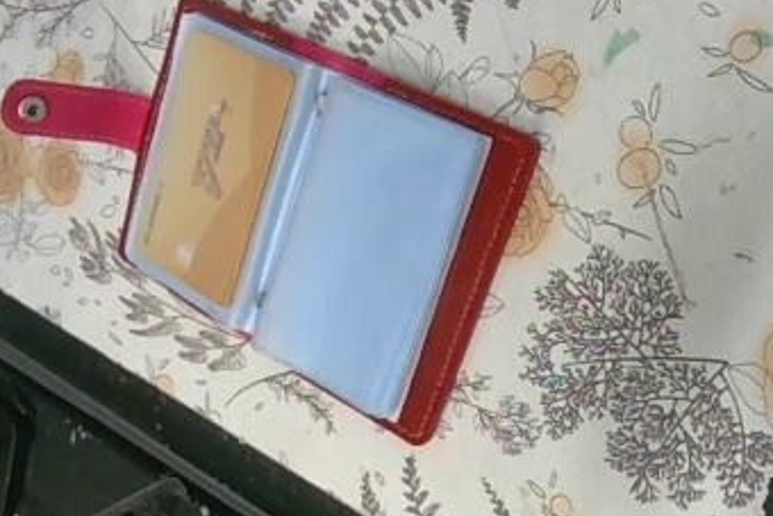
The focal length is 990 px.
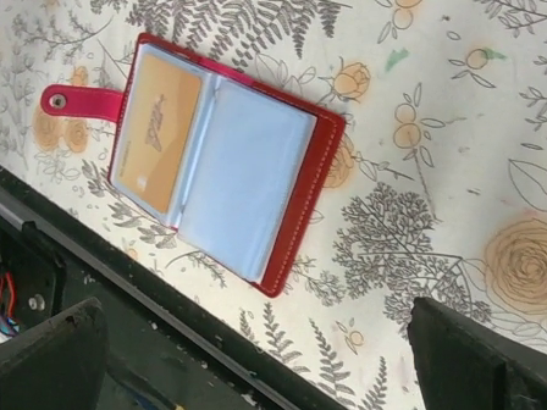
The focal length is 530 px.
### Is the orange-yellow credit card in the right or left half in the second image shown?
left

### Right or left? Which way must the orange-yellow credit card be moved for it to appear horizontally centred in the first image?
right

